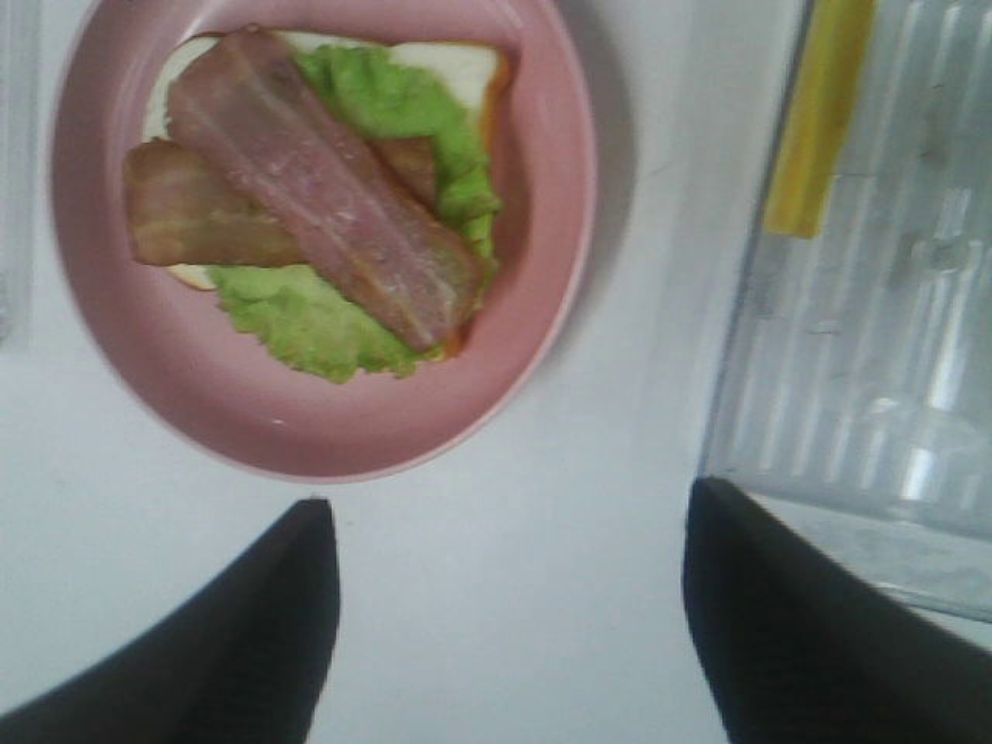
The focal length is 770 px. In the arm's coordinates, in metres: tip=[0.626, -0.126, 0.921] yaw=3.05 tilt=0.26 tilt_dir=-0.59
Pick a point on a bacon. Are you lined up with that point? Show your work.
Bacon: at (242, 107)
Where the gripper would land: (591, 316)
Offset right in the picture ~ -0.121 m
Offset up in the picture ~ 0.072 m
Picture right, in the arm's axes = (cos(yaw), sin(yaw)) = (cos(3.05), sin(3.05)) = (-0.996, 0.091)
Picture up, in the arm's axes = (-sin(yaw), cos(yaw)) = (-0.091, -0.996)
Move = offset right * picture right + offset up * picture up = -0.121 * (-0.996, 0.091) + 0.072 * (-0.091, -0.996) = (0.114, -0.083) m
Target = tip + move = (0.626, -0.126) + (0.114, -0.083) = (0.740, -0.209) m
Length of the move = sqrt(0.114**2 + (-0.083)**2) = 0.141 m
Lined up (within 0.02 m)? 0.141 >= 0.02, so no
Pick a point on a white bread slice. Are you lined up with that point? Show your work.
White bread slice: at (473, 70)
Where the gripper would land: (591, 316)
Offset right in the picture ~ -0.042 m
Offset up in the picture ~ 0.085 m
Picture right, in the arm's axes = (cos(yaw), sin(yaw)) = (cos(3.05), sin(3.05)) = (-0.996, 0.091)
Picture up, in the arm's axes = (-sin(yaw), cos(yaw)) = (-0.091, -0.996)
Move = offset right * picture right + offset up * picture up = -0.042 * (-0.996, 0.091) + 0.085 * (-0.091, -0.996) = (0.034, -0.088) m
Target = tip + move = (0.626, -0.126) + (0.034, -0.088) = (0.660, -0.214) m
Length of the move = sqrt(0.034**2 + (-0.088)**2) = 0.094 m
Lined up (within 0.02 m)? 0.094 >= 0.02, so no
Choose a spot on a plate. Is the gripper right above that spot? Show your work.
Plate: at (276, 419)
Where the gripper would land: (591, 316)
Offset right in the picture ~ -0.121 m
Offset up in the picture ~ -0.045 m
Picture right, in the arm's axes = (cos(yaw), sin(yaw)) = (cos(3.05), sin(3.05)) = (-0.996, 0.091)
Picture up, in the arm's axes = (-sin(yaw), cos(yaw)) = (-0.091, -0.996)
Move = offset right * picture right + offset up * picture up = -0.121 * (-0.996, 0.091) + (-0.045) * (-0.091, -0.996) = (0.125, 0.034) m
Target = tip + move = (0.626, -0.126) + (0.125, 0.034) = (0.751, -0.092) m
Length of the move = sqrt(0.125**2 + 0.034**2) = 0.130 m
Lined up (within 0.02 m)? 0.130 >= 0.02, so no
